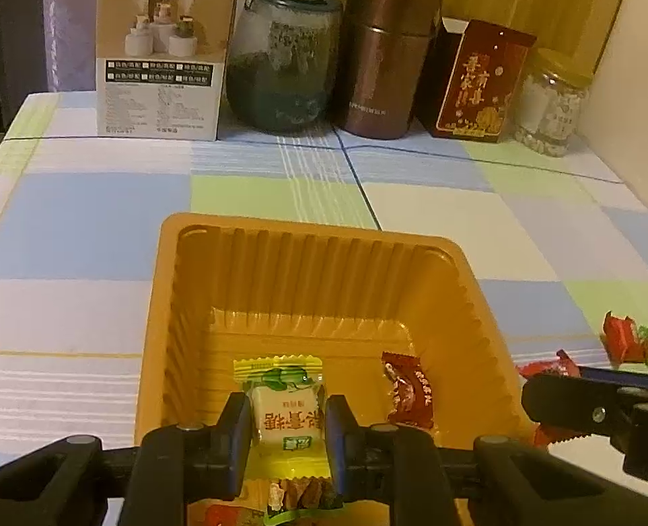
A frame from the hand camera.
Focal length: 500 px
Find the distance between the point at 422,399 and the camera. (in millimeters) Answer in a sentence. Seen from the camera, the point at 422,399 lies at a depth of 312 millimeters.
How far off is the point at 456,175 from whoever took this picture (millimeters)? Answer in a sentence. Measured from the camera, the point at 456,175 is 571 millimeters away.
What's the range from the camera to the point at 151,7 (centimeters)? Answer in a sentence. From the viewpoint of this photo, the point at 151,7 is 40.8 centimeters away.
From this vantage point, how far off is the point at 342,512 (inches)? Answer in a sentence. From where the picture was taken, the point at 342,512 is about 10.0 inches away.
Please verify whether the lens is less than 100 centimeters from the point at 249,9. Yep
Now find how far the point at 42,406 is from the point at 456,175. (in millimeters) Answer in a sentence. A straight line from the point at 456,175 to the point at 42,406 would be 487 millimeters long.
